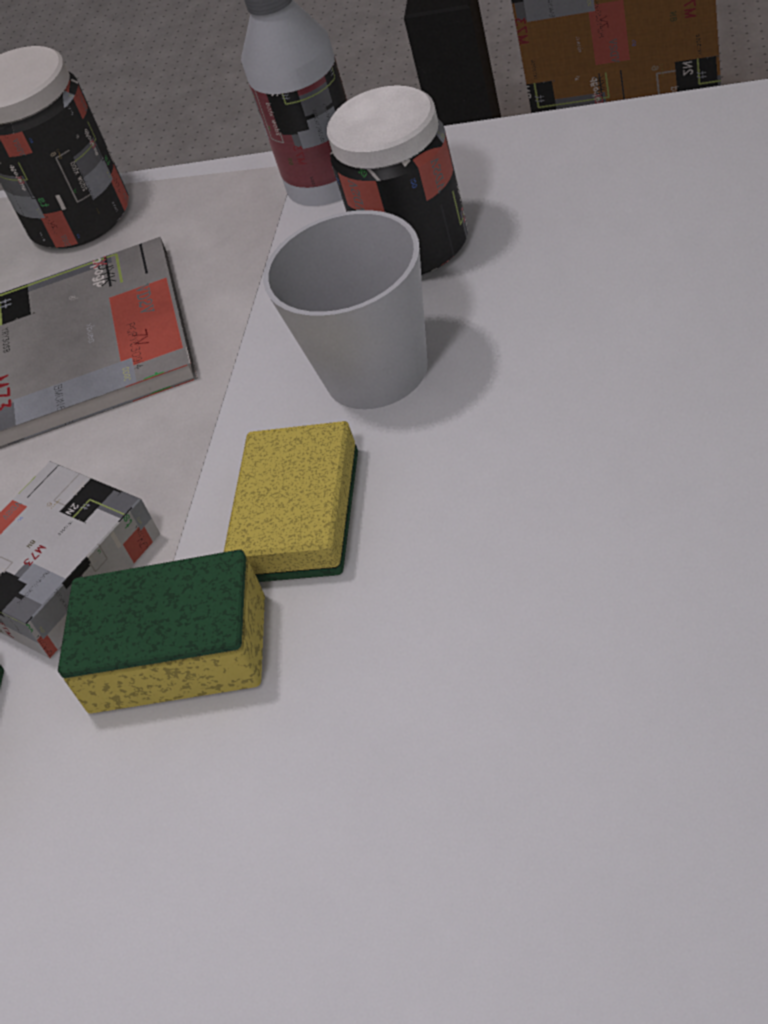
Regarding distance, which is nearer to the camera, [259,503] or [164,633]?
[164,633]

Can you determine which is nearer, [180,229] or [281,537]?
[281,537]

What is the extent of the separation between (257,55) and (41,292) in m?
0.210

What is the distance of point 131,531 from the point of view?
737 millimetres

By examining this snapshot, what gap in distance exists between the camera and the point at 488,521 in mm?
709

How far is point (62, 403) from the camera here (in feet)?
2.727

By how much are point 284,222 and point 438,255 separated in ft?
0.446

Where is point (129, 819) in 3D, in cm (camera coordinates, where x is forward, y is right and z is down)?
(64.1, -11.8, 14.3)

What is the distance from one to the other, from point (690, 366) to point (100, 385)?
348 mm

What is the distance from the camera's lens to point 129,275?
902mm

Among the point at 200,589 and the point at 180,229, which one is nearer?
the point at 200,589

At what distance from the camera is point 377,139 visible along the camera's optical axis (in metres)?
0.787

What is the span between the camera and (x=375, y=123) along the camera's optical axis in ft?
2.621

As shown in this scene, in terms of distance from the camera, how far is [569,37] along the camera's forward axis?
2.154m

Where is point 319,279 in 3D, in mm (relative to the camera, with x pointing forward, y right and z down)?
(790, -37, -133)

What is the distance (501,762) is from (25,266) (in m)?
0.541

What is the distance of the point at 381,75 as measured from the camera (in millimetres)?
2803
